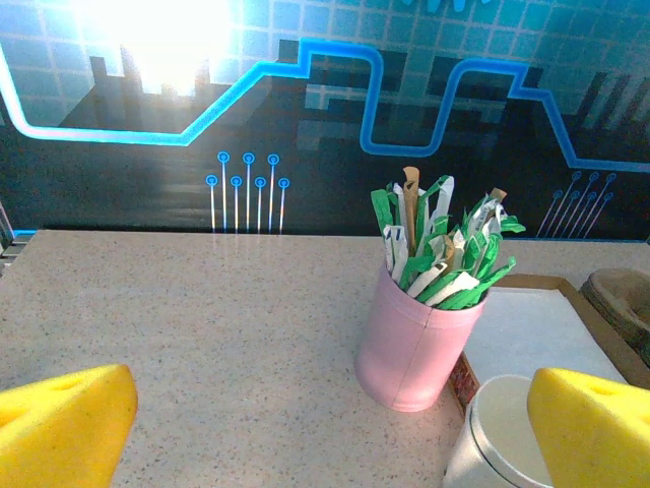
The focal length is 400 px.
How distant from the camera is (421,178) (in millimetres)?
659

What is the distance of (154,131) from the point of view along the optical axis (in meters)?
0.552

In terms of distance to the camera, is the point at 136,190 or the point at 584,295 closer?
the point at 584,295

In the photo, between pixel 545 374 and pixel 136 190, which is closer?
pixel 545 374

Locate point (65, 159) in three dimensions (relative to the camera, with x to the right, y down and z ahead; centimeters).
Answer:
(-36.8, -12.0, 55.6)

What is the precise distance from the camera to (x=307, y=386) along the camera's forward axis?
0.434 meters

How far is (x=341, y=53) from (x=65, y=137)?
1.300 feet

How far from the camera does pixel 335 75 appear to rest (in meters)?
0.544

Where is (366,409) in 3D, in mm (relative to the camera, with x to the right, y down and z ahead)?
(44, 177, 422)

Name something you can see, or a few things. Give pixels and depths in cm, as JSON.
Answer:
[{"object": "white board", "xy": [538, 330], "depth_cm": 50.3}]

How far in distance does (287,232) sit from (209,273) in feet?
0.554

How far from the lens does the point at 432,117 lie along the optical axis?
600mm

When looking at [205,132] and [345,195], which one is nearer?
[205,132]

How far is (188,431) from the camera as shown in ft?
1.242

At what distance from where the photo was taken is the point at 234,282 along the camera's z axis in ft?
1.818

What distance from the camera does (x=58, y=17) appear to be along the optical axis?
0.462m

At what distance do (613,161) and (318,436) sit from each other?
691mm

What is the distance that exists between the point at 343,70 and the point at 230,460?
1.595ft
